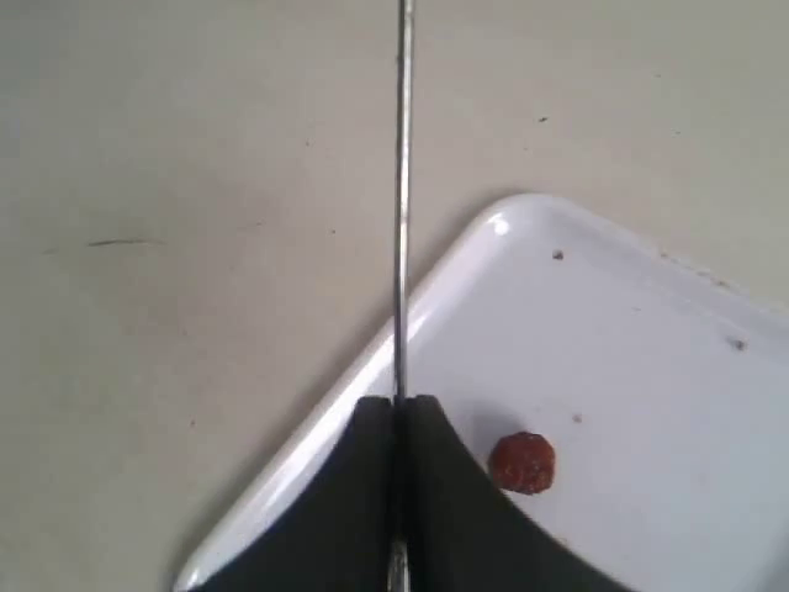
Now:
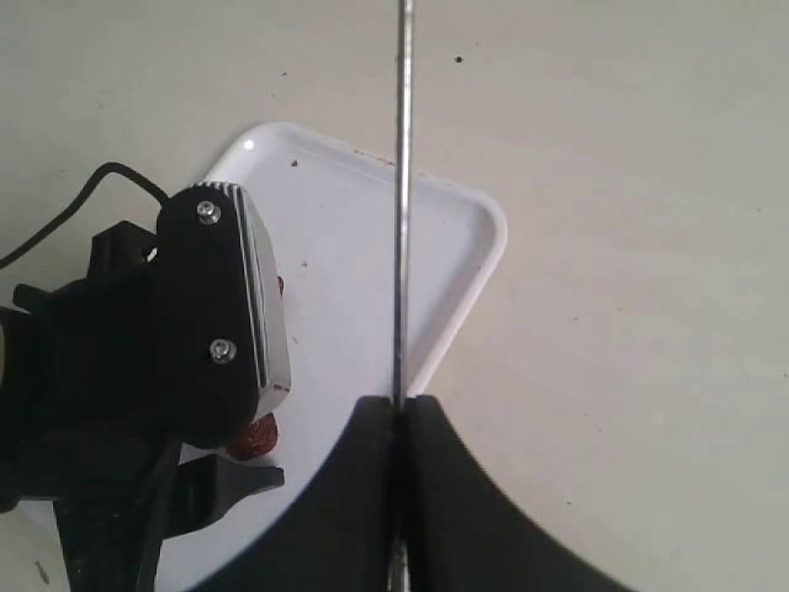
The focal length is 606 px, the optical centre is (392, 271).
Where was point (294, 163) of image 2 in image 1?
[558, 254]
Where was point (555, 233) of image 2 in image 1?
out of view
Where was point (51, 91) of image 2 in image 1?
[251, 118]
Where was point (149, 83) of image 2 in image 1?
[365, 118]
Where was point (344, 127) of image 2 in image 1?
[635, 209]
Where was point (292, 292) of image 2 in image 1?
[563, 461]
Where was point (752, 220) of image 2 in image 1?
out of view
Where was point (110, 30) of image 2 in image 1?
[320, 45]
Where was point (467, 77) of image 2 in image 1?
out of view
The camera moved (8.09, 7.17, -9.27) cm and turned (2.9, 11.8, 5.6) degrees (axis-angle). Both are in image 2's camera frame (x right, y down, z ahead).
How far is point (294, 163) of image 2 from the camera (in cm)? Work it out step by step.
Same point in image 1: (558, 254)
Lens distortion: small
Without the rotation = (558, 254) rotated by (-2.9, -11.8, -5.6) degrees = (429, 275)
Disparity in x = 429 - 294 = 135 px
Pixels from centre = 429 - 392 = 37 px
Depth = (focal length × move right - pixels from centre × move ahead) / disparity = (606 × 8.09 - 37 × (-9.27)) / 135 = (4902.54 - (-342.99)) / 135 = 5245.53 / 135 = 38.9 cm
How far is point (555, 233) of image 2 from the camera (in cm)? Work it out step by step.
Same point in image 1: out of view, so can't triangulate
Depth by eye ≈ 32.5 cm
